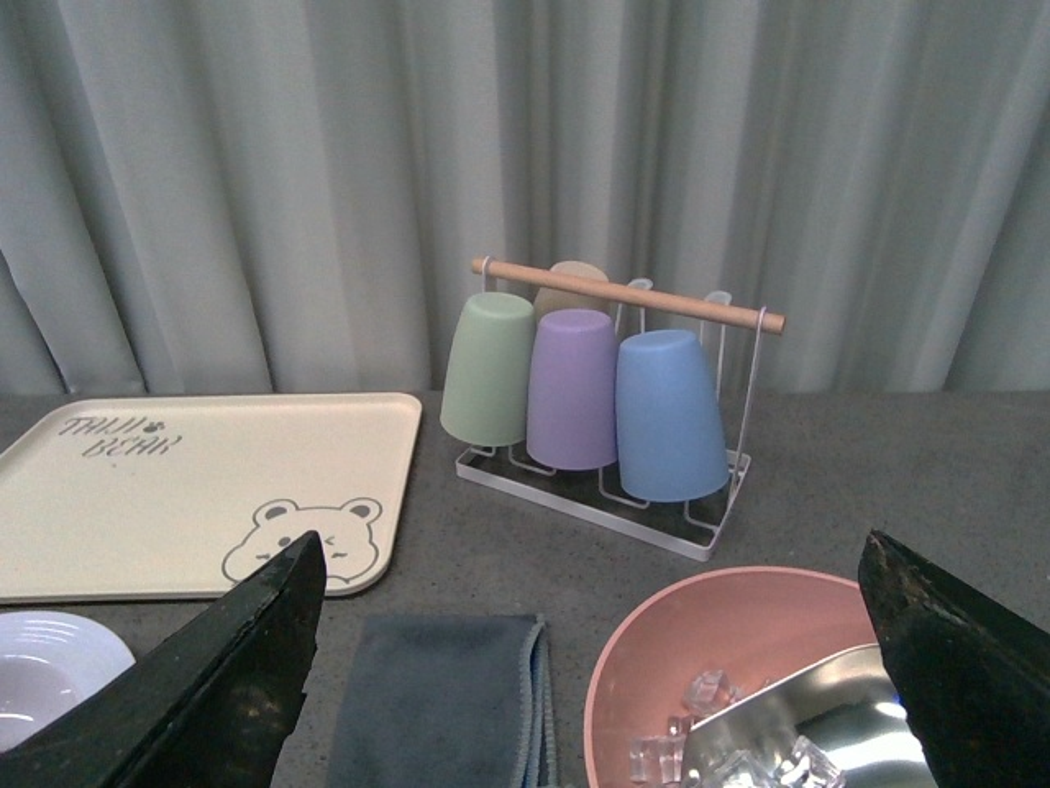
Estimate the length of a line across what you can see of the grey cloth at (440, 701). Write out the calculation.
Actual span: about 12.0 cm
Edge pixels: (343, 701), (550, 701)
Span in pixels = 550 - 343 = 207 px
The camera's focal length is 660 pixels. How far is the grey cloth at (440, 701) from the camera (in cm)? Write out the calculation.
Depth = focal length * actual span / span in pixels = 660 * 12.0 / 207 = 38.3 cm
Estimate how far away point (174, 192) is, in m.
0.595
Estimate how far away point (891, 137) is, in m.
0.586
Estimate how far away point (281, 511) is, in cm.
54.5
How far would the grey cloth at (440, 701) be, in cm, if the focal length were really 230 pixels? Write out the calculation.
Depth = focal length * actual span / span in pixels = 230 * 12.0 / 207 = 13.3 cm
